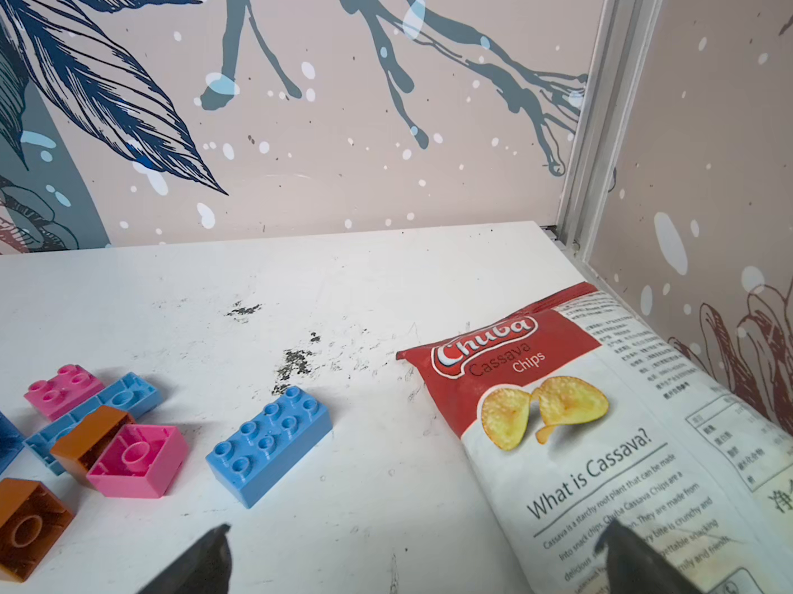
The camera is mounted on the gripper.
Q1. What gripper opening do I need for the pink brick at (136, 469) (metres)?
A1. Somewhere near 0.041 metres.

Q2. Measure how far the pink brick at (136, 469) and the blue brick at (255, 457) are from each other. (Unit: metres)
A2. My estimate is 0.064 metres.

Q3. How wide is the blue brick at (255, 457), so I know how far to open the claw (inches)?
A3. About 1.4 inches.

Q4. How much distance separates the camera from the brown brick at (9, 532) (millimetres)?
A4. Looks like 173 millimetres.

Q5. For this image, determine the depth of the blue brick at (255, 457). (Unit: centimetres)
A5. It's about 20.8 centimetres away.

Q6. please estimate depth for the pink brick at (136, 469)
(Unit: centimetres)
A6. About 20.5 centimetres.

